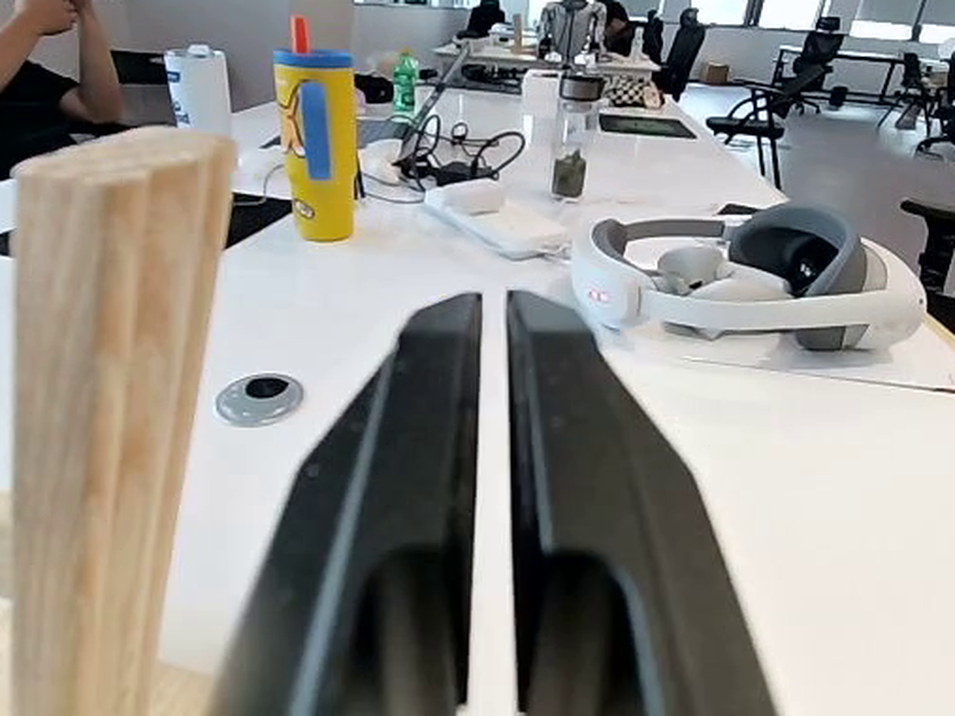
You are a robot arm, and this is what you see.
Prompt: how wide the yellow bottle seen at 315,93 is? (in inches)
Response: roughly 3.2 inches

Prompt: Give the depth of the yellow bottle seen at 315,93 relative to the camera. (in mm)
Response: roughly 594 millimeters

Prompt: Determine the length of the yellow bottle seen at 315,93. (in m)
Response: roughly 0.208 meters

